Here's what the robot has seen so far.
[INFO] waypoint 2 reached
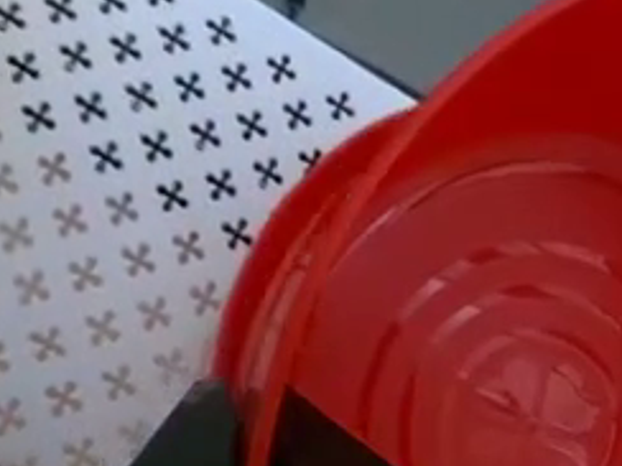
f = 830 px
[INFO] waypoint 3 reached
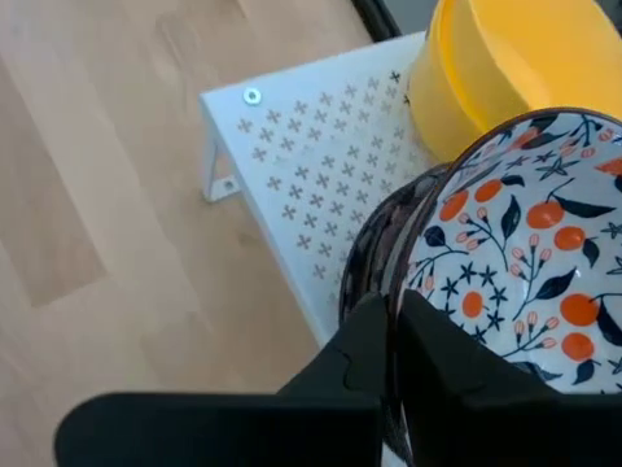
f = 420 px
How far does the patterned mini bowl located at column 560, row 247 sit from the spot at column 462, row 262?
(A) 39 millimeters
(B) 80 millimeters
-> A
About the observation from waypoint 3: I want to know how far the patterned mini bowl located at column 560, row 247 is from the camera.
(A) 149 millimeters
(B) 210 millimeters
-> A
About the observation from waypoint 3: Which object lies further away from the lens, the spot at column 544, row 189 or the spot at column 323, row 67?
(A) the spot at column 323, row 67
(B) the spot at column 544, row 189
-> A
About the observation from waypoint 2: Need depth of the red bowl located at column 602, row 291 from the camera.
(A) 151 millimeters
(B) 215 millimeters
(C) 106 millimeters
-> A
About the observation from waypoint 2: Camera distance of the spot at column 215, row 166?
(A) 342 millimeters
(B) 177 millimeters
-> B
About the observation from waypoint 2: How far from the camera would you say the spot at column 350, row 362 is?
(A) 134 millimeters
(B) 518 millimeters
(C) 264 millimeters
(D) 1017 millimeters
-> A
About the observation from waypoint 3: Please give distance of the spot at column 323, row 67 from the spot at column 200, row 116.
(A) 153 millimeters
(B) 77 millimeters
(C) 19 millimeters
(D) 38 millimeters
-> A
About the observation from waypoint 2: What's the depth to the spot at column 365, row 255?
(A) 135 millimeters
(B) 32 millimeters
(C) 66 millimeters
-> A
